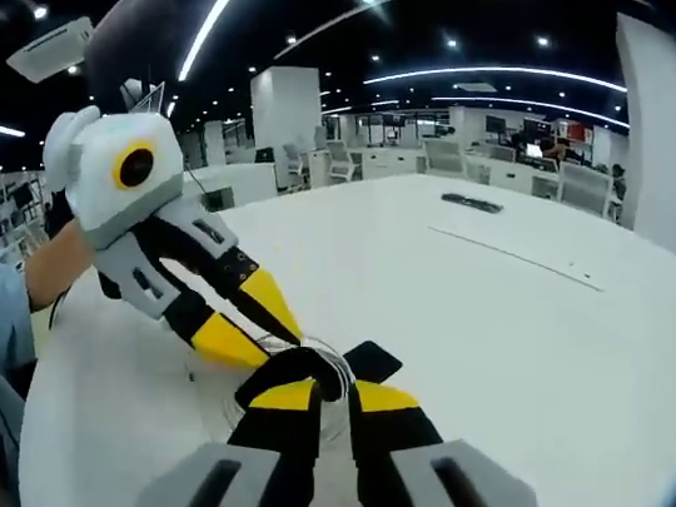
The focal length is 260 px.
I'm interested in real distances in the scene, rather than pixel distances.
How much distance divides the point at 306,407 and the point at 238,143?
5776 millimetres

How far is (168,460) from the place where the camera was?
9.4cm

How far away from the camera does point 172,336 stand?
195 millimetres

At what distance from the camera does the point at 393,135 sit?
5.197m

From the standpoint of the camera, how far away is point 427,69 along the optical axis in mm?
4038

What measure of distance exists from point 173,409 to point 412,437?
156mm

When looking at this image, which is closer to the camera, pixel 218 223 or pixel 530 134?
pixel 218 223

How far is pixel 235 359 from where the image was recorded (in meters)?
0.123

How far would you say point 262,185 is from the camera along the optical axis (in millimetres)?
2064

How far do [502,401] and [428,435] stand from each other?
10.2 cm

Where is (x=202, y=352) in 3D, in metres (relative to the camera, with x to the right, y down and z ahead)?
(-0.073, 0.052, 0.121)

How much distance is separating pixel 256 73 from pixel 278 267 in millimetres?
5554

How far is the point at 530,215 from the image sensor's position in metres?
0.483

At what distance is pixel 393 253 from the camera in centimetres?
32.2

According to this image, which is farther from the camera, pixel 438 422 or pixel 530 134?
pixel 530 134

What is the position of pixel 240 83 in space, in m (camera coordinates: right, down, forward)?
(-2.017, -3.643, 4.451)

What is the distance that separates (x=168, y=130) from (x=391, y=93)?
634.3cm

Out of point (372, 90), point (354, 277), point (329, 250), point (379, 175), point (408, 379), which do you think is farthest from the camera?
point (372, 90)

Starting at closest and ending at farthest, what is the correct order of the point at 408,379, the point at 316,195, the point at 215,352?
the point at 215,352, the point at 408,379, the point at 316,195

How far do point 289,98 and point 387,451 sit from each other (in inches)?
202.19

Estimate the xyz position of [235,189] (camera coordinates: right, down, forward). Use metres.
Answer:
(-0.809, -0.518, 1.950)

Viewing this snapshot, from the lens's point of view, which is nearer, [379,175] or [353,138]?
[379,175]

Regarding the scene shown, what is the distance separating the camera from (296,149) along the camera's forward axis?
430.2cm
